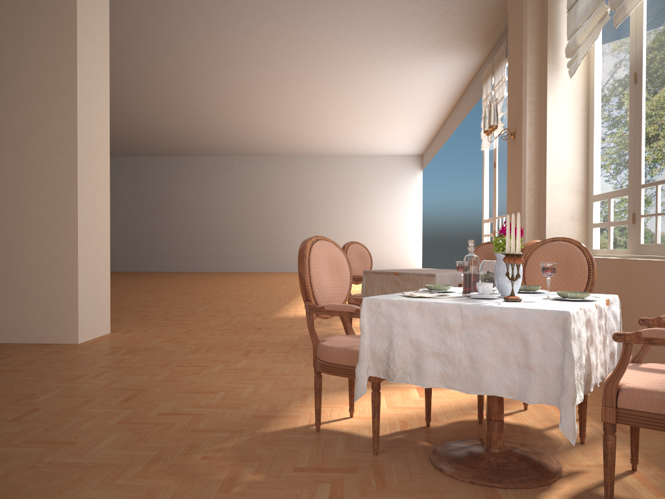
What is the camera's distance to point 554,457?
7.89ft

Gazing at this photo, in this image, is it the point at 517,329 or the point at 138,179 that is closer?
the point at 517,329

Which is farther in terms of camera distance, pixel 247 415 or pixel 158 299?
pixel 158 299

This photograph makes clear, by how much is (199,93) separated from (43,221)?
23.8ft

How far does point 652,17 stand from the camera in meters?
3.88

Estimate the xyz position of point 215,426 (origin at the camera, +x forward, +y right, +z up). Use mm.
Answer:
(2800, -570, -826)

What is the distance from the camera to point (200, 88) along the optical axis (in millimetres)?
11350

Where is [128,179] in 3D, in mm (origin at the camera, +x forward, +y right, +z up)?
(20014, -7098, 2693)

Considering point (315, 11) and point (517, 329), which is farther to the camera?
point (315, 11)

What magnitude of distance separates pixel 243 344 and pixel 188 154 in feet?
50.8

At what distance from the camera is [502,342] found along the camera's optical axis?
192 cm

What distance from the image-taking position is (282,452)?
245 cm

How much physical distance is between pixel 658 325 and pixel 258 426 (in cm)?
181

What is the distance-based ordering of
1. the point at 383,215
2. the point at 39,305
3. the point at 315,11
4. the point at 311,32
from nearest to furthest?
the point at 39,305 → the point at 315,11 → the point at 311,32 → the point at 383,215

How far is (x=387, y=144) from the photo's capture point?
57.6 feet

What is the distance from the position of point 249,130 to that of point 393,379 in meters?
14.1

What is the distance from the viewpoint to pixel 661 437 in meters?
2.66

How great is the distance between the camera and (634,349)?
12.4 feet

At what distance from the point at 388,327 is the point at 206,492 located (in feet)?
2.89

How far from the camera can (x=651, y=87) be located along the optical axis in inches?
153

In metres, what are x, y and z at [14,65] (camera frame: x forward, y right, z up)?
(5.15, -2.84, 1.70)

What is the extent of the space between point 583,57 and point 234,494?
4.16 metres

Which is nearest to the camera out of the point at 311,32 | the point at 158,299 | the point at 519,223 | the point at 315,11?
the point at 519,223
